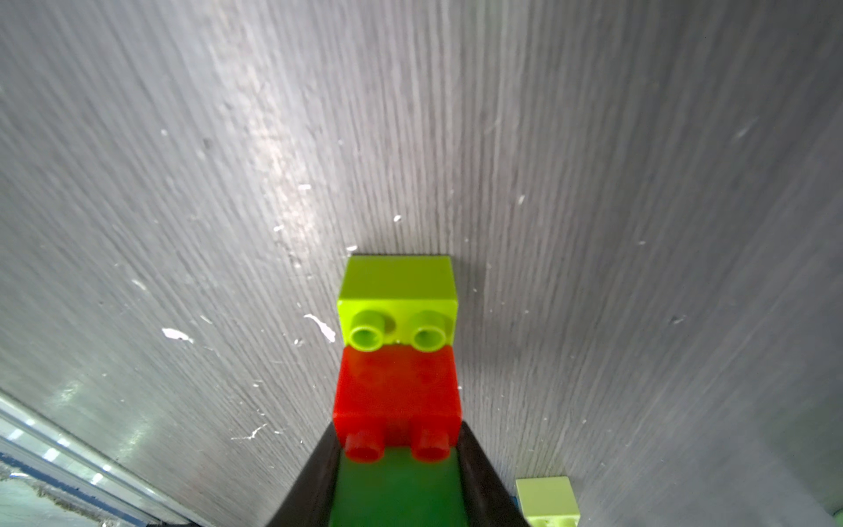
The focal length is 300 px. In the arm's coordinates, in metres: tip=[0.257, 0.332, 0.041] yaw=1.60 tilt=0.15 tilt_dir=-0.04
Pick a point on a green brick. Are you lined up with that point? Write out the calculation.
Green brick: at (396, 493)
Where the gripper would land: (409, 354)
Offset right in the image ≈ -0.003 m
Offset up in the image ≈ 0.014 m, after correcting for the viewing angle (in raw pixels, the point is below the landing spot)
Image right, in the arm's axes = (cos(yaw), sin(yaw)) = (cos(1.60), sin(1.60)) = (-0.029, 1.000)
Image up, in the arm's axes = (-sin(yaw), cos(yaw)) = (-1.000, -0.029)
Move = offset right × image right + offset up × image up = -0.003 × (-0.029, 1.000) + 0.014 × (-1.000, -0.029) = (-0.014, -0.003) m
Goal = tip + move = (0.257, 0.332) + (-0.014, -0.003) = (0.243, 0.329) m
Distance to move = √((-0.014)² + (-0.003)²) = 0.014 m
Lined up (within 0.02 m)? 0.014 < 0.02, so yes
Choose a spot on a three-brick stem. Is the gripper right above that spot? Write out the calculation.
Three-brick stem: at (396, 388)
Where the gripper would land: (409, 354)
Offset right in the image ≈ -0.003 m
Offset up in the image ≈ 0.029 m, after correcting for the viewing angle (in raw pixels, the point is below the landing spot)
Image right, in the arm's axes = (cos(yaw), sin(yaw)) = (cos(1.60), sin(1.60)) = (-0.029, 1.000)
Image up, in the arm's axes = (-sin(yaw), cos(yaw)) = (-1.000, -0.029)
Move = offset right × image right + offset up × image up = -0.003 × (-0.029, 1.000) + 0.029 × (-1.000, -0.029) = (-0.029, -0.004) m
Goal = tip + move = (0.257, 0.332) + (-0.029, -0.004) = (0.228, 0.328) m
Distance to move = √((-0.029)² + (-0.004)²) = 0.029 m
Lined up (within 0.02 m)? 0.029 ≥ 0.02, so no
